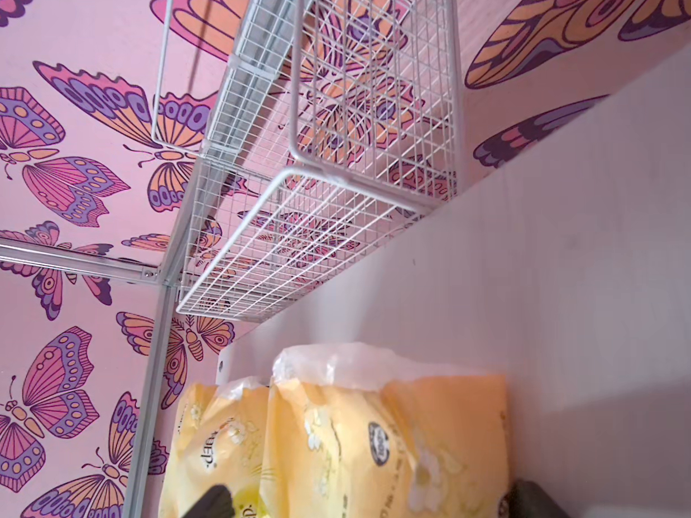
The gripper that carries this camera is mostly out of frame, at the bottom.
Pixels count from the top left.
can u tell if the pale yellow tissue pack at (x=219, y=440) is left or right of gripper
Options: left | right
left

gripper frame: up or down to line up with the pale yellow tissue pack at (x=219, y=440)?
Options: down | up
down

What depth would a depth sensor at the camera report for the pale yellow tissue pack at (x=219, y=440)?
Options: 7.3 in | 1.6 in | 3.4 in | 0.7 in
7.3 in

